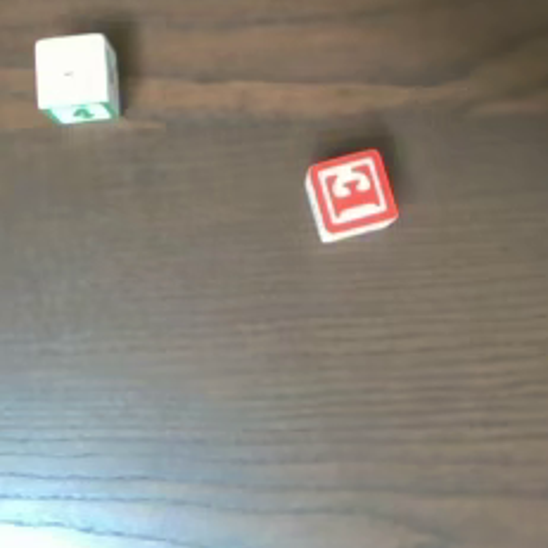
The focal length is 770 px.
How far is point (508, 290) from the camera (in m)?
0.33
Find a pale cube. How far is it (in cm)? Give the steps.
Location: (77, 58)
Endpoints: (73, 37), (80, 122)
Size in pixels = sqrt((80 - 73)^2 + (122 - 37)^2) = 85 px
Real size ≈ 3.7 cm
Distance = focal length * real size / size in pixels = 770 * 3.7 / 85 = 33.5 cm
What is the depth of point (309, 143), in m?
0.35
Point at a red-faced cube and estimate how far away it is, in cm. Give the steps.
Location: (349, 195)
Endpoints: (311, 208), (388, 184)
Size in pixels = sqrt((388 - 311)^2 + (208 - 184)^2) = 81 px
Real size ≈ 3.2 cm
Distance = focal length * real size / size in pixels = 770 * 3.2 / 81 = 30.4 cm
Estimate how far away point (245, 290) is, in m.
0.34
